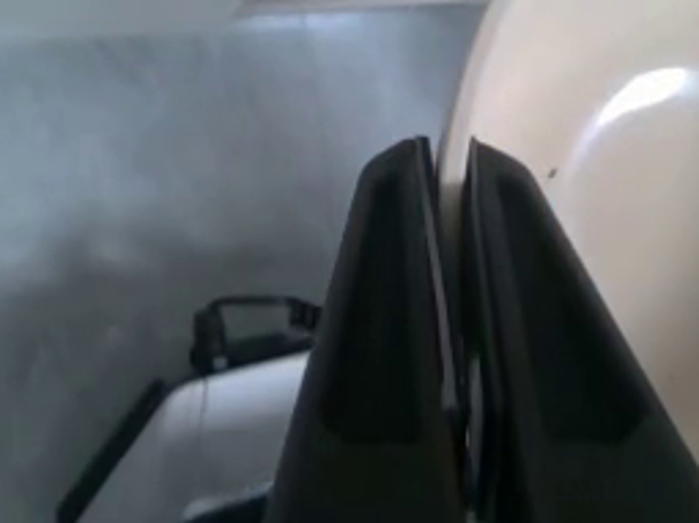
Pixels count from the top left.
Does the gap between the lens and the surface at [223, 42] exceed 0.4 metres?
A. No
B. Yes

B

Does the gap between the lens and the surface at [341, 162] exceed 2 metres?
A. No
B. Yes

A

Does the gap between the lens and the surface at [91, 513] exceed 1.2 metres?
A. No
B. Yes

A

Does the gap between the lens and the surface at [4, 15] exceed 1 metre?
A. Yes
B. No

B

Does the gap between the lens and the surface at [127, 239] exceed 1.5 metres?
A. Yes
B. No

B

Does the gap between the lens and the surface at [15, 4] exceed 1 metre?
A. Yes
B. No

B

